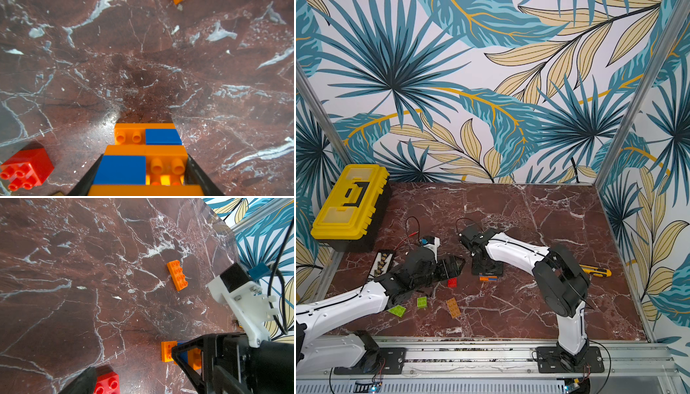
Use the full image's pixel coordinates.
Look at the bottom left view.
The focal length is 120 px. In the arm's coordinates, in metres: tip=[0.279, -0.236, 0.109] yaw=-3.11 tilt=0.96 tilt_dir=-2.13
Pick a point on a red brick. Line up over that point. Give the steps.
Red brick: pixel (107, 390)
Where the gripper would land: (110, 358)
Error right in the image ≈ -0.008 m
Error up in the image ≈ -0.030 m
Image right, in the arm's axes = (cos(yaw), sin(yaw)) = (cos(-3.11), sin(-3.11)) = (-1.000, -0.032)
Image up, in the arm's axes = (-sin(yaw), cos(yaw)) = (0.032, -1.000)
Move = error right × image right + error up × image up = -0.008 × (-1.000, -0.032) + (-0.030) × (0.032, -1.000) = (0.007, 0.030) m
Goal = tip + move = (0.279, -0.236) + (0.007, 0.030) = (0.286, -0.206) m
Distance to move = √(0.007² + 0.030²) = 0.031 m
Already lined up (within 0.02 m)? 0.031 ≥ 0.02, so no
